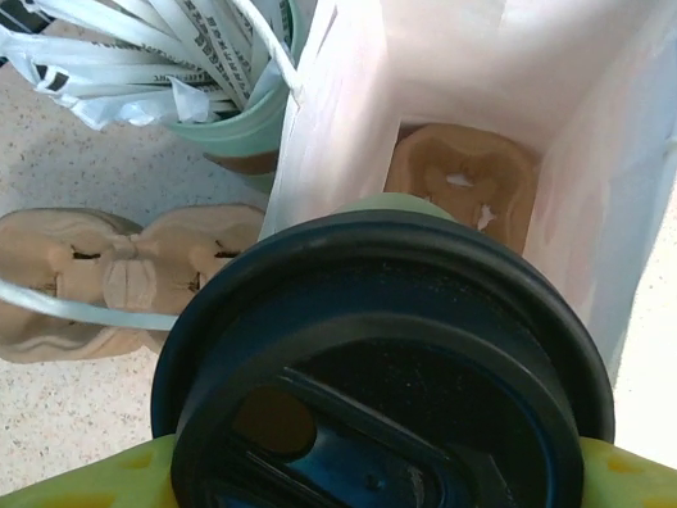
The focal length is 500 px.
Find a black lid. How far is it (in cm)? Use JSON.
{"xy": [427, 377], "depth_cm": 7.5}
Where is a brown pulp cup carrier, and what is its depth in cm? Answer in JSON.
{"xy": [476, 175], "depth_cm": 38.0}
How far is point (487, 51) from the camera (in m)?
0.233
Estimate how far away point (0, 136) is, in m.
0.446
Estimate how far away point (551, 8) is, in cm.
18.9
